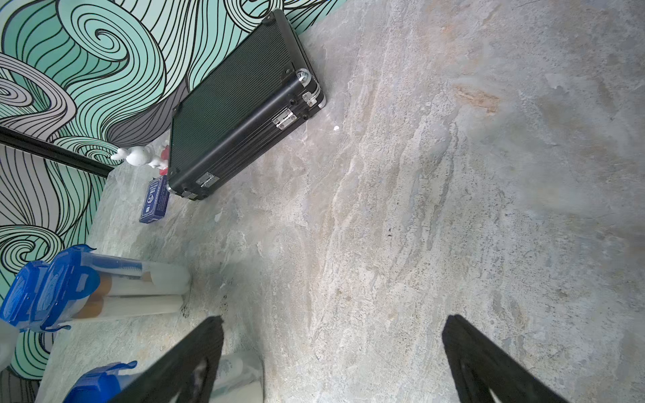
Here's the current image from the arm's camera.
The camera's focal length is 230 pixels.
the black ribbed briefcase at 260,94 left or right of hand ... left
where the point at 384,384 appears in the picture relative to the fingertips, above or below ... below
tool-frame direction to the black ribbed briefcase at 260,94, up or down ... up
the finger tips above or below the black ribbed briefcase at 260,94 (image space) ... below
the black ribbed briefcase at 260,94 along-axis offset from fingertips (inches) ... 11.9
